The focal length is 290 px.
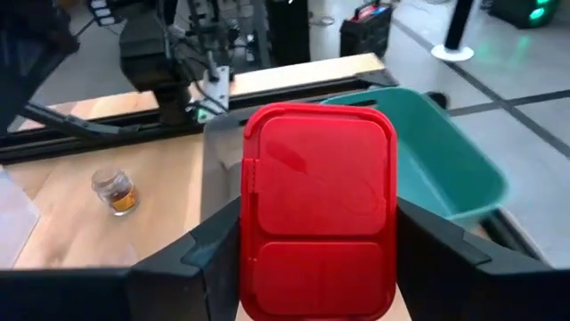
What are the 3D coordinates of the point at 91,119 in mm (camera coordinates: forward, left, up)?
(544, 363, 79)

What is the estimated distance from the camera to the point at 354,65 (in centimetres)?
63.0

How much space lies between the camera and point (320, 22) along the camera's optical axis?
276.0 cm

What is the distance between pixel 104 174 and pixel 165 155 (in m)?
0.125

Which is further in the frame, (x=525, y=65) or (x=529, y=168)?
(x=525, y=65)

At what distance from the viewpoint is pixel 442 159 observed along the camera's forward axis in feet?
1.135

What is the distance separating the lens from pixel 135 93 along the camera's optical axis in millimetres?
644

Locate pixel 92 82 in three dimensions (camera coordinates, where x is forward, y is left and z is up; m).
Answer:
(2.210, 1.469, 0.599)

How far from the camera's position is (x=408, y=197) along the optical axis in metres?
0.358

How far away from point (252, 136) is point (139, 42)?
0.387 m

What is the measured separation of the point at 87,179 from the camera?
45.4 centimetres

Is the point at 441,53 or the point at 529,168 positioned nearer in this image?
the point at 529,168

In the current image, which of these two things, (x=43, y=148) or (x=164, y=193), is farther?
(x=43, y=148)

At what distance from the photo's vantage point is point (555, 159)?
1.415m

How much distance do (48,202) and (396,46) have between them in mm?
2640

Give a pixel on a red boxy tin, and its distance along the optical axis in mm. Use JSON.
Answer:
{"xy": [320, 209], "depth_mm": 87}

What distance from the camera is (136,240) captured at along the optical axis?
14.18 inches

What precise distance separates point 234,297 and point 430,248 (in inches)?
2.16
